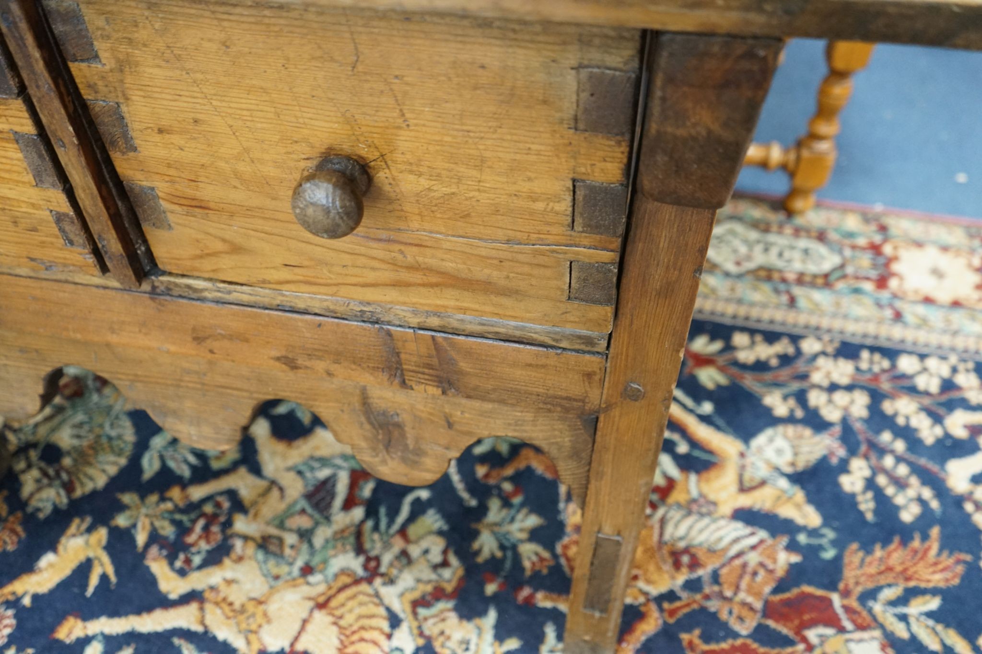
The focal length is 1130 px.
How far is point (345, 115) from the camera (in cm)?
66.9
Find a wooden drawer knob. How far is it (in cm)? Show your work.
Position in the image: (331, 197)
Endpoints: (310, 233), (354, 160)
Size in pixels = sqrt((354 - 310)^2 + (233 - 160)^2) = 85 px
Real size ≈ 5.0 cm
Depth = focal length * real size / size in pixels = 1130 * 5.0 / 85 = 66.5 cm
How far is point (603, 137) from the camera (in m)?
0.644
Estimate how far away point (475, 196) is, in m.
0.693
